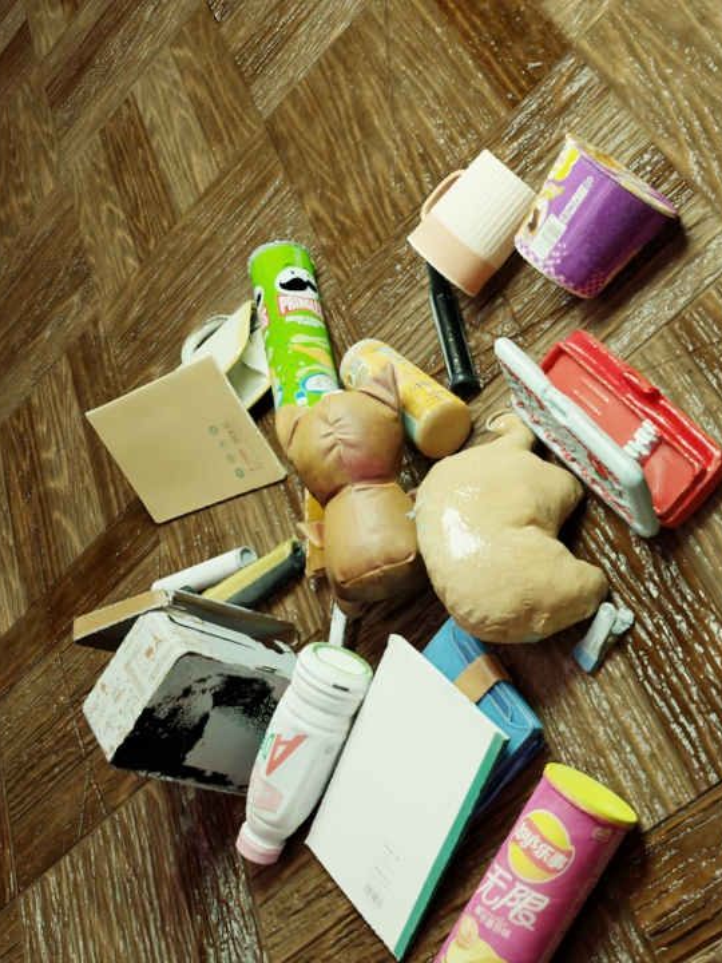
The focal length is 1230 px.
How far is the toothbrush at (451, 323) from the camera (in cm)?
115.5
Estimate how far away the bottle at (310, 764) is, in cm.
105.9
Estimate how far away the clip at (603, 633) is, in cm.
92.0
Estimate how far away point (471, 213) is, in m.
1.085
